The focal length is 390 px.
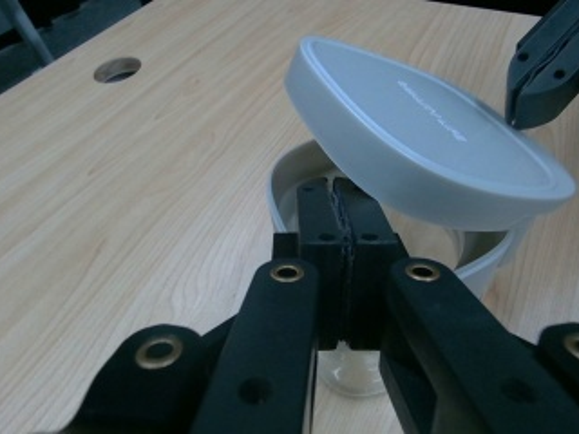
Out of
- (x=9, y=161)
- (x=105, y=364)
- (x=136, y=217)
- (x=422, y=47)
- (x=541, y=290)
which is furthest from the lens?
(x=422, y=47)

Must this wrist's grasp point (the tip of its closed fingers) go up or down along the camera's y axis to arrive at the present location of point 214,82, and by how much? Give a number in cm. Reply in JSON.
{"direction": "up", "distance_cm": 13.4}

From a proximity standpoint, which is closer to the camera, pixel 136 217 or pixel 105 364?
pixel 105 364

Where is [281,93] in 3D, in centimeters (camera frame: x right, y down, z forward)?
(-0.7, -11.1, 35.0)

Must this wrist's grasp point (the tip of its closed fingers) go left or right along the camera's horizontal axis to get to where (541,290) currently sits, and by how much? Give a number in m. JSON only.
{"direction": "right", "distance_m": 0.125}

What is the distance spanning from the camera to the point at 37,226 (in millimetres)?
277

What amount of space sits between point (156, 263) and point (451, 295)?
211mm

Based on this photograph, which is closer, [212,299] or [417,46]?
[212,299]

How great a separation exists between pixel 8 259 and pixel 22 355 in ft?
0.247

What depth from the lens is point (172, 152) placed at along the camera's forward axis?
0.311m

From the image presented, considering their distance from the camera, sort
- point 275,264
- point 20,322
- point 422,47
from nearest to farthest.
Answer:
1. point 275,264
2. point 20,322
3. point 422,47

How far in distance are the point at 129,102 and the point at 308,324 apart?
355 millimetres

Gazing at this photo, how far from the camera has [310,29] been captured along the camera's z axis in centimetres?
42.0

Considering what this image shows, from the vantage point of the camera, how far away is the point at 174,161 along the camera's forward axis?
30.5 cm

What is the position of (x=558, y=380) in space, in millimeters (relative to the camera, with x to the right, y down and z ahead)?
(38, 23, 53)

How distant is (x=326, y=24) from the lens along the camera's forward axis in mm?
425

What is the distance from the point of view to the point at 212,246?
0.823 ft

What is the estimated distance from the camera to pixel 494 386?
0.050 meters

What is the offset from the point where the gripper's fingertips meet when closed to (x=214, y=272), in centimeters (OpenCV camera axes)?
(-5.9, 2.7, 12.7)

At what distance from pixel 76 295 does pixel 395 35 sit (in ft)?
1.209

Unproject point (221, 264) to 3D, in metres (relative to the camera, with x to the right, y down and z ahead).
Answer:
(-0.041, 0.029, 0.242)

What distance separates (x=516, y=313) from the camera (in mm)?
203

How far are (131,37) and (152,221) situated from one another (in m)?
0.287

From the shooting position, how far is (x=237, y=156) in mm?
302

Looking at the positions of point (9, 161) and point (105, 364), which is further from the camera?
point (9, 161)

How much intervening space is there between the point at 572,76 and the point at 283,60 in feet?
0.985

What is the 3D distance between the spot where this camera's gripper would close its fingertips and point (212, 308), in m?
0.134
